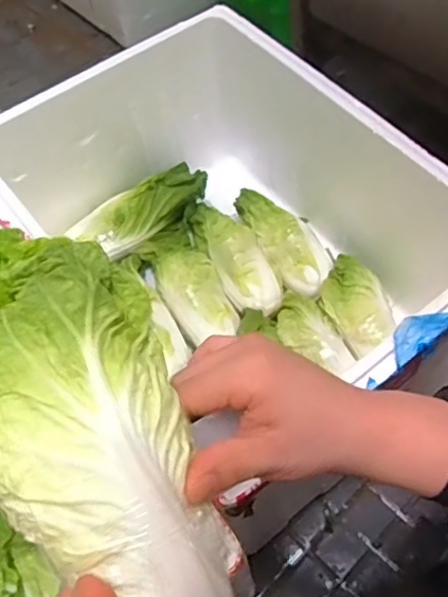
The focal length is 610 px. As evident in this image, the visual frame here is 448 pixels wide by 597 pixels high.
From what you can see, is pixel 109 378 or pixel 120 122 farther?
pixel 120 122

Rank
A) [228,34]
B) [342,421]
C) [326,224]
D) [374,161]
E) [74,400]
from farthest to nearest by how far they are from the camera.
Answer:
[326,224]
[228,34]
[374,161]
[342,421]
[74,400]

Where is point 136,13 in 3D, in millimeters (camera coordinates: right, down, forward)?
(-180, -588, 1275)

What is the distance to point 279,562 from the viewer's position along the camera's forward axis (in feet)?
2.630

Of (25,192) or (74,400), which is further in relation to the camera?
(25,192)

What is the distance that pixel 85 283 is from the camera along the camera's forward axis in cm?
27.3

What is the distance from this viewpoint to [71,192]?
953 mm

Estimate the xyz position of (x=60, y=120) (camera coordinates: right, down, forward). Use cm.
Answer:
(-23.2, -25.6, 89.2)

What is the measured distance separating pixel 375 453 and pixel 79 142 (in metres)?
0.747

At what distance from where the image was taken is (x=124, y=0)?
4.113 ft

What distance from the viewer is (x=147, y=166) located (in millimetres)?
1020

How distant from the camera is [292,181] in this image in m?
1.001

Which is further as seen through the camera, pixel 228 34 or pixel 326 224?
pixel 326 224

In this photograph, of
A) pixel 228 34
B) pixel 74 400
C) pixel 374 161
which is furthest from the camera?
pixel 228 34

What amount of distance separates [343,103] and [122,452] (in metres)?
0.640

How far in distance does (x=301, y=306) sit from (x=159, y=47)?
0.434m

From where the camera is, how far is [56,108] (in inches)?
34.72

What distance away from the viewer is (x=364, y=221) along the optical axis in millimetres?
911

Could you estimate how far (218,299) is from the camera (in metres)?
0.905

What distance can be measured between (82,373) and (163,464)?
0.176 feet

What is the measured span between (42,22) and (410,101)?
949mm

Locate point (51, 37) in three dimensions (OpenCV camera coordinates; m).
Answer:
(-0.393, -0.597, 1.426)

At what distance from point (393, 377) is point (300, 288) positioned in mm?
336
